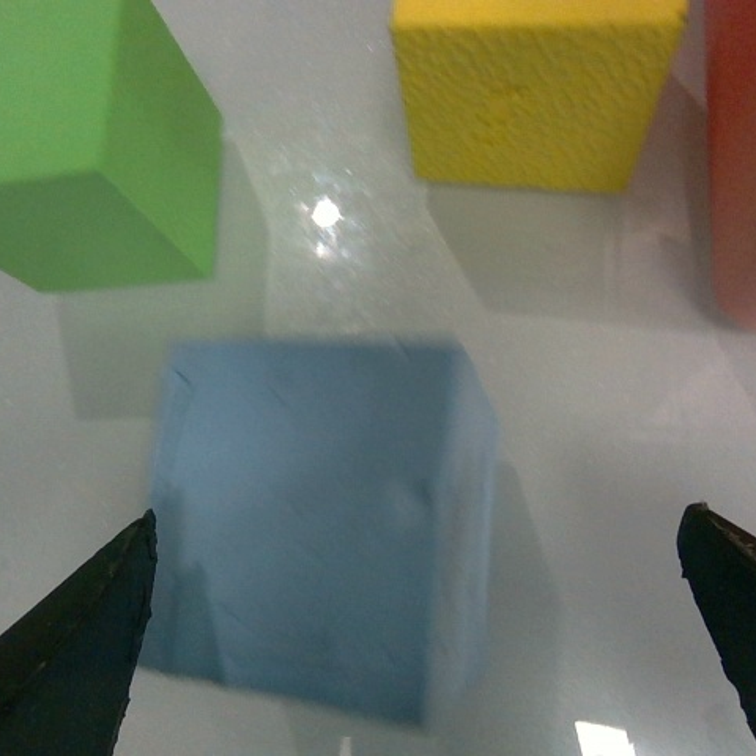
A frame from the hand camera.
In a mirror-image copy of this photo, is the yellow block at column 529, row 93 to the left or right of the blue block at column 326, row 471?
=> left
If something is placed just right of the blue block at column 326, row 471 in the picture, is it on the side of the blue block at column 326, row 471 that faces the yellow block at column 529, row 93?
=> yes
